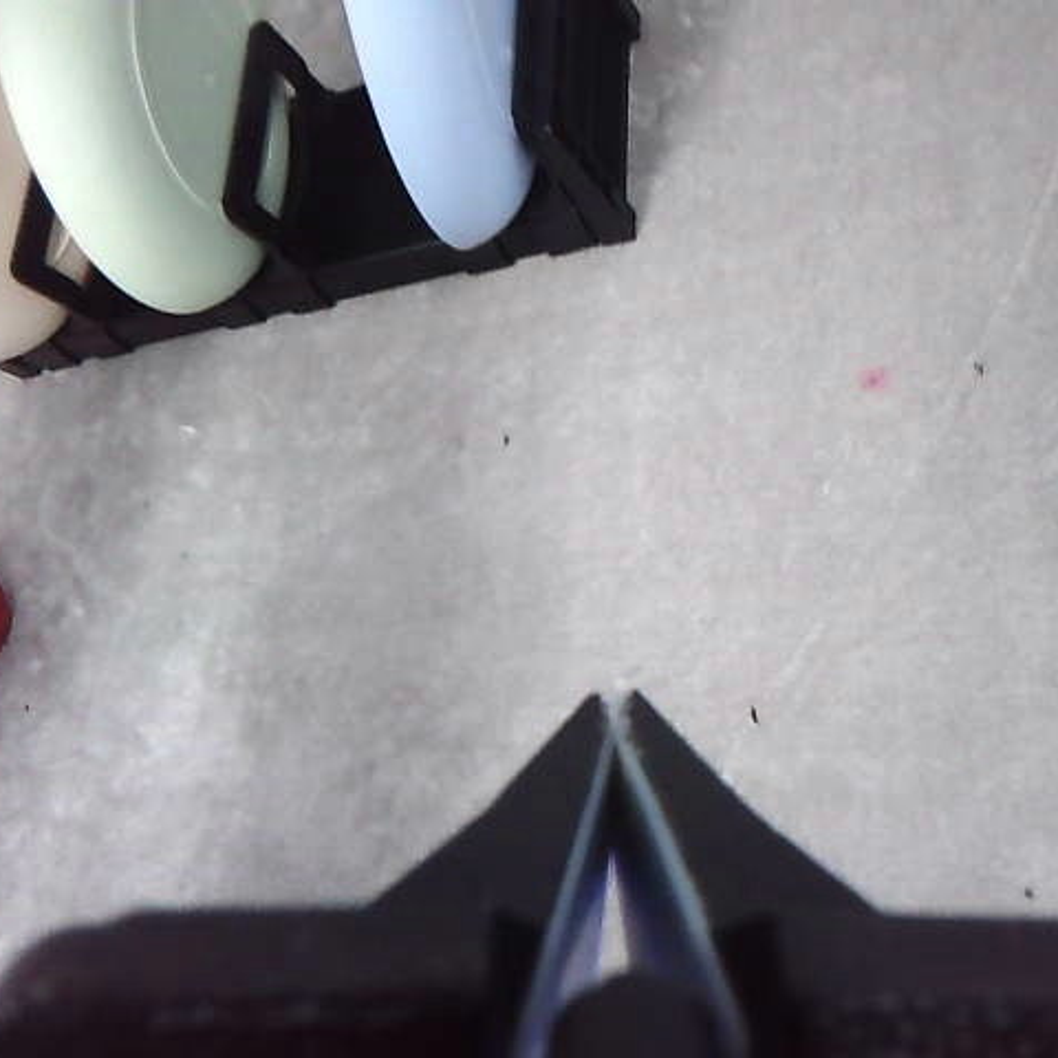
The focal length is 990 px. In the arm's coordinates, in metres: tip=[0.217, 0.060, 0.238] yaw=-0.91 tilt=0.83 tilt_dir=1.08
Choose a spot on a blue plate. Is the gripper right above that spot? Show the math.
Blue plate: pixel (437, 111)
Where the gripper would land: (887, 833)
Gap right in the picture ≈ -0.105 m
Gap up in the picture ≈ 0.220 m
Picture right, in the arm's axes = (cos(yaw), sin(yaw)) = (cos(-0.91), sin(-0.91)) = (0.614, -0.790)
Picture up, in the arm's axes = (-sin(yaw), cos(yaw)) = (0.790, 0.614)
Move = gap right · picture right + gap up · picture up = -0.105 · (0.614, -0.790) + 0.220 · (0.790, 0.614) = (0.109, 0.218) m
Goal = tip + move = (0.217, 0.060) + (0.109, 0.218) = (0.326, 0.278) m
Distance to move = √(0.109² + 0.218²) = 0.244 m
Lined up (within 0.02 m)? 0.244 ≥ 0.02, so no
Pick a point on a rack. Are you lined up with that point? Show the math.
Rack: pixel (558, 199)
Where the gripper would land: (887, 833)
Gap right in the picture ≈ -0.105 m
Gap up in the picture ≈ 0.250 m
Picture right, in the arm's axes = (cos(yaw), sin(yaw)) = (cos(-0.91), sin(-0.91)) = (0.614, -0.790)
Picture up, in the arm's axes = (-sin(yaw), cos(yaw)) = (0.790, 0.614)
Move = gap right · picture right + gap up · picture up = -0.105 · (0.614, -0.790) + 0.250 · (0.790, 0.614) = (0.133, 0.236) m
Goal = tip + move = (0.217, 0.060) + (0.133, 0.236) = (0.350, 0.296) m
Distance to move = √(0.133² + 0.236²) = 0.271 m
Lined up (within 0.02 m)? 0.271 ≥ 0.02, so no
